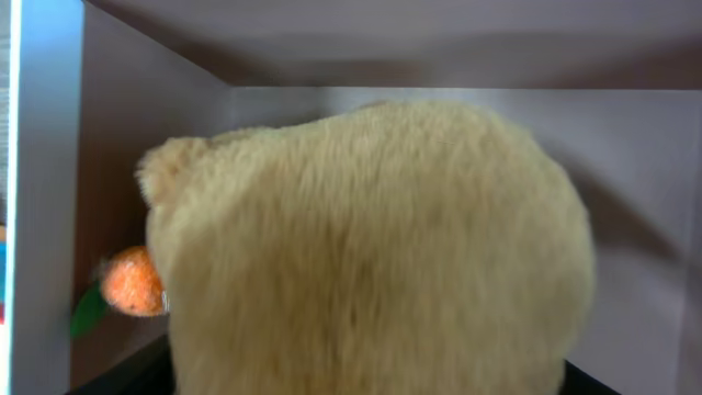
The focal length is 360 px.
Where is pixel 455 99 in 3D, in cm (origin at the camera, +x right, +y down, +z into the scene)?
(4.5, -4.0, 14.8)

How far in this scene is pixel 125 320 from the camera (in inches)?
4.33

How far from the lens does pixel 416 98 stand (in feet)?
0.494

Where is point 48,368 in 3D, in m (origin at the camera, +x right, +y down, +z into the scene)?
(-0.074, 0.043, 0.088)

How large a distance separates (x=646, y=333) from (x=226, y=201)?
0.166 metres

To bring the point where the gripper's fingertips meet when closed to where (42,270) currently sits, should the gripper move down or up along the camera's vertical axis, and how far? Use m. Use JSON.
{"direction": "up", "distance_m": 0.017}

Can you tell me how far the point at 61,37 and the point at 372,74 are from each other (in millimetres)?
93

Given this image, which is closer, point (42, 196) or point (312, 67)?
point (42, 196)

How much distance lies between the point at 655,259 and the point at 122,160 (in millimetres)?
193

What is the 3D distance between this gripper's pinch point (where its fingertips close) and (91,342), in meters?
0.072

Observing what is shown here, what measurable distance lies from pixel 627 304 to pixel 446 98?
10.9 centimetres

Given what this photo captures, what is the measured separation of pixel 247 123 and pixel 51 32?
0.279 ft

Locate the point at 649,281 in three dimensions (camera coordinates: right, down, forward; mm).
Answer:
(118, 33, 138)

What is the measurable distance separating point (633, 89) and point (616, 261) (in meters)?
0.067

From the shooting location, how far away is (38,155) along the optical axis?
81mm

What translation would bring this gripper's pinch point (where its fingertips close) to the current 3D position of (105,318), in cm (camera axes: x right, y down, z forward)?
(-7.0, 0.1, 0.8)

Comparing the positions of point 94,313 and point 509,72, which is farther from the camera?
point 509,72

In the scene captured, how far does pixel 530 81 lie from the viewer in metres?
0.133

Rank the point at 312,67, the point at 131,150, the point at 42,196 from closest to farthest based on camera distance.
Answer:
the point at 42,196 < the point at 131,150 < the point at 312,67

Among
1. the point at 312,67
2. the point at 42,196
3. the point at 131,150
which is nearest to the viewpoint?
the point at 42,196

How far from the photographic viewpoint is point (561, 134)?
143 mm

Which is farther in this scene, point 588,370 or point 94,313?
point 588,370

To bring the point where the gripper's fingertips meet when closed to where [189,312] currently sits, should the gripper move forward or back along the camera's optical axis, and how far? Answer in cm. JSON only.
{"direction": "back", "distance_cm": 3.6}

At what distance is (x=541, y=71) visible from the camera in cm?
12.2

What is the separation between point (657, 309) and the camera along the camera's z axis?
137 mm

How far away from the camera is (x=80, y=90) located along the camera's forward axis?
0.090m

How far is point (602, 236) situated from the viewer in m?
0.140
